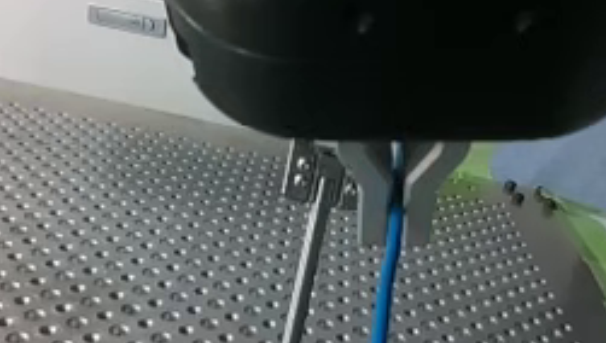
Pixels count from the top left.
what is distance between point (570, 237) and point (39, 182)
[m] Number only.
0.407
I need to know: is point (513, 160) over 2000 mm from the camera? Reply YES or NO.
NO.
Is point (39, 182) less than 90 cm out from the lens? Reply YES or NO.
YES.
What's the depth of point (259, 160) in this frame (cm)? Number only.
61.5
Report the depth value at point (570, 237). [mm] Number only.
591
